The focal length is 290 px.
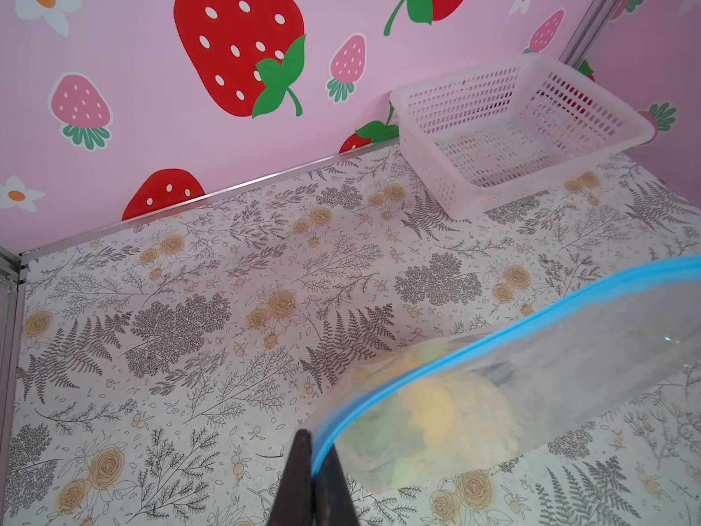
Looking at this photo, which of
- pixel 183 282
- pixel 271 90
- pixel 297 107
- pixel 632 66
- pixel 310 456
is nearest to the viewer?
pixel 310 456

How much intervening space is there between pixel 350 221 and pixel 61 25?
1.441 ft

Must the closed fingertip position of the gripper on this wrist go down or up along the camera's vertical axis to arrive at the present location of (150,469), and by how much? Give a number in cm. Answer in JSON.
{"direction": "down", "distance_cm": 17.4}

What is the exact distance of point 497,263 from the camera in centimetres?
50.7

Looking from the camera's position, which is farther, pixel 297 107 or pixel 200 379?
pixel 297 107

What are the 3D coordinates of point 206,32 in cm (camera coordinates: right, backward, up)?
(-19.6, -38.8, 29.1)

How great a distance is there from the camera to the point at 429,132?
648mm

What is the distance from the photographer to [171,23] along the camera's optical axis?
362 millimetres

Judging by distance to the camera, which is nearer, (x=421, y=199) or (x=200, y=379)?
(x=200, y=379)

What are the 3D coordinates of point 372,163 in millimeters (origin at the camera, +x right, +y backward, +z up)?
(39, -610, 185)

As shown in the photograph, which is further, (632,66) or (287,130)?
(632,66)

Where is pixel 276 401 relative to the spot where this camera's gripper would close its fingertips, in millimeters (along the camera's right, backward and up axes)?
(-84, -275, -113)

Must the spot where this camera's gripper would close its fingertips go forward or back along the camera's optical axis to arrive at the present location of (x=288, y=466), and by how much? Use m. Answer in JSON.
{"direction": "back", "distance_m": 0.018}

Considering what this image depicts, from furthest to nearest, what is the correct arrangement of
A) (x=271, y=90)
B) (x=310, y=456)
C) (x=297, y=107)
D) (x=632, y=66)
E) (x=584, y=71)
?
1. (x=584, y=71)
2. (x=632, y=66)
3. (x=297, y=107)
4. (x=271, y=90)
5. (x=310, y=456)

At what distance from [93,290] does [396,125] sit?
2.112 ft

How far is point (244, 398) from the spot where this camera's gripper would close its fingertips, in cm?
32.0

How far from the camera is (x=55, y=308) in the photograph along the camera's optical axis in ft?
1.299

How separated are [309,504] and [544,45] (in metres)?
0.907

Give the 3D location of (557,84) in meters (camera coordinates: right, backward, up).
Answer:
(0.388, -0.629, 0.315)

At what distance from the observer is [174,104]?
0.425 metres

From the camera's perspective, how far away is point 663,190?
62.4 cm

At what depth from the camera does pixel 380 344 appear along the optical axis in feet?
1.372

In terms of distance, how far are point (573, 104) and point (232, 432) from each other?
30.57 inches

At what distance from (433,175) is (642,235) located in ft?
1.186

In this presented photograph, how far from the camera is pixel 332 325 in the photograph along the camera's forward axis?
0.427 meters

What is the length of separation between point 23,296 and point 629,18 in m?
1.195

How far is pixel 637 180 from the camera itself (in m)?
0.633
